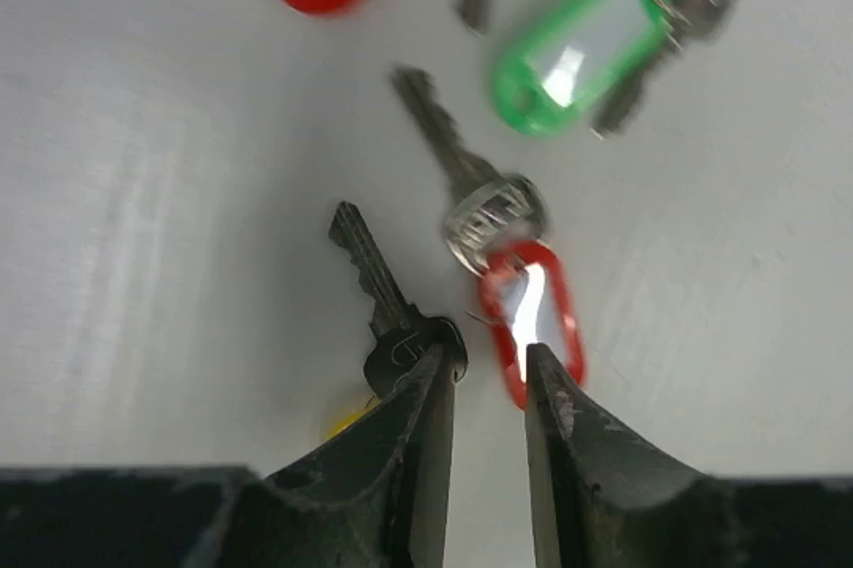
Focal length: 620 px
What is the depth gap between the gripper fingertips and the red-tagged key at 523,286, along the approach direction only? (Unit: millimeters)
approximately 14 millimeters

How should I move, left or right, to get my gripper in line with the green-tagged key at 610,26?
right

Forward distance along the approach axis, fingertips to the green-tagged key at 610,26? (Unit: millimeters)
approximately 53 millimeters

